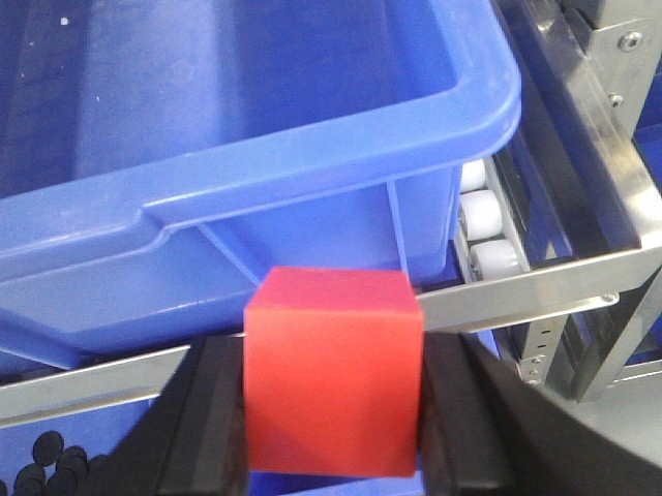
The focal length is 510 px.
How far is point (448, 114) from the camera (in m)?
0.148
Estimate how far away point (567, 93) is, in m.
0.321
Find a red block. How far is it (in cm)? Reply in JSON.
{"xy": [334, 336], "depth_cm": 9.4}
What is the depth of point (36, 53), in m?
0.460
